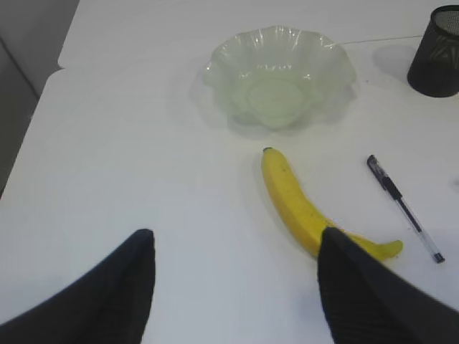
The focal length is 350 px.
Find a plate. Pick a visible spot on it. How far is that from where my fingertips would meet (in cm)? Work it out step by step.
Where the fingertips would meet: pixel (236, 253), depth ≈ 12.0 cm
Plate: pixel (215, 71), depth ≈ 55.1 cm
Forward = object depth − fingertip depth = 55.1 − 12.0 = 43.1 cm
Right of the fingertips ≈ -2.5 cm
Down from the fingertips ≈ -17.1 cm
Straight-line distance = √(forward² + right² + down²) = √(43.1² + (-2.5)² + (-17.1)²) = 46.4 cm
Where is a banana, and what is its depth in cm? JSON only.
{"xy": [294, 201], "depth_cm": 39.7}
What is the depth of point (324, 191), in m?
0.44
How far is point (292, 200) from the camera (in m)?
0.40
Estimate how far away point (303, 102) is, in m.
0.54
